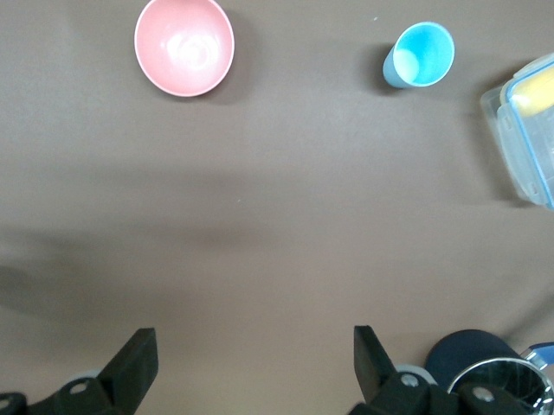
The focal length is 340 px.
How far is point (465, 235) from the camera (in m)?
0.545
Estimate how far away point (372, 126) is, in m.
0.512
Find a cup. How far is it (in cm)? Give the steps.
Position in the image: (420, 60)
Edge pixels: (395, 42), (445, 74)
Span in the image = √((445 − 395)² + (74 − 42)²) = 59 px
True span ≈ 8.3 cm
Distance = focal length × true span / span in the image = 340 × 8.3 / 59 = 47.8 cm
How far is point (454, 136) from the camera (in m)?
0.514
